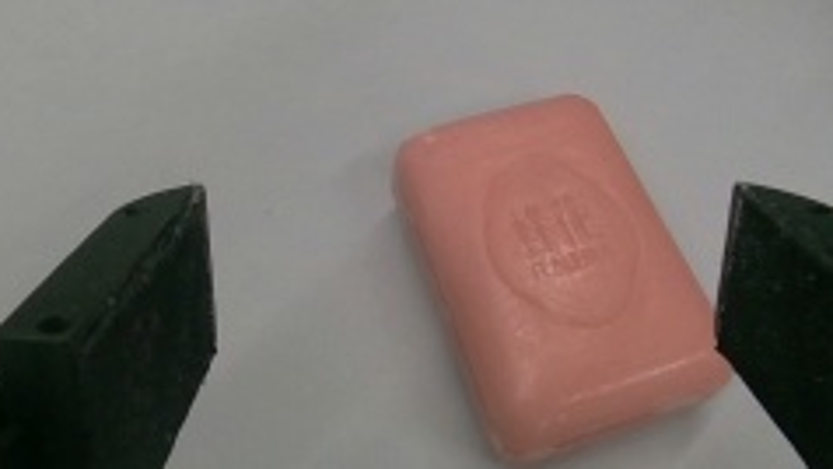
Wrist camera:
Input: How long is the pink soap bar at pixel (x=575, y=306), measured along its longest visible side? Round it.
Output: 3 inches
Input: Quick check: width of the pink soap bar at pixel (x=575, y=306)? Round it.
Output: 2 inches
